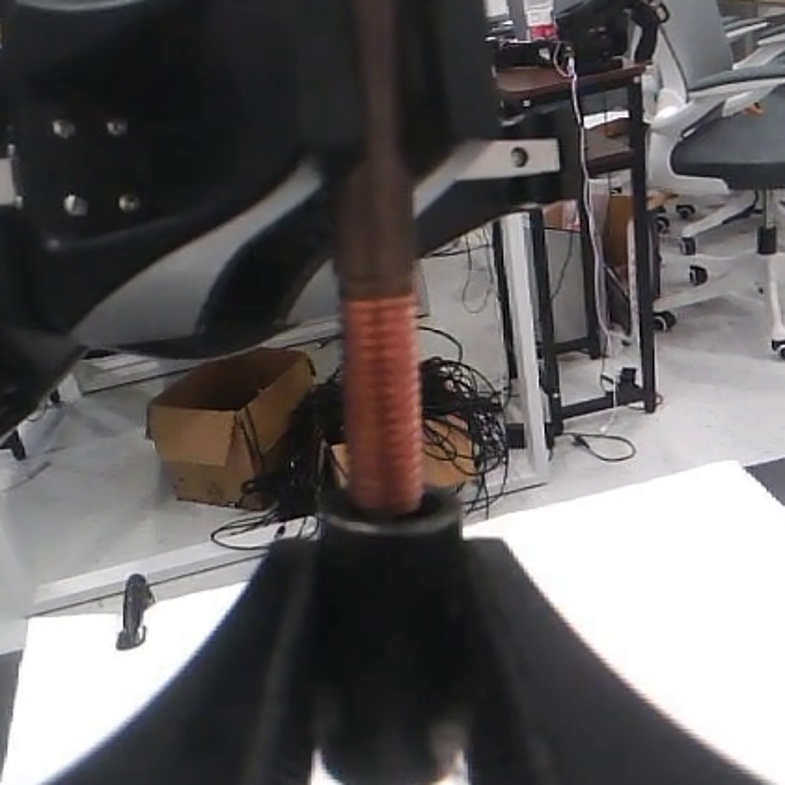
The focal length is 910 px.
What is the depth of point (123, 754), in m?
0.07
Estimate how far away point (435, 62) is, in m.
0.10
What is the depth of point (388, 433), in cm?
10.5
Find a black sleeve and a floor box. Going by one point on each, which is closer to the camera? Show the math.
Black sleeve: at (388, 675), depth ≈ 10.4 cm
Floor box: at (230, 422), depth ≈ 201.5 cm
Depths: 10.4 < 201.5
Closer: black sleeve
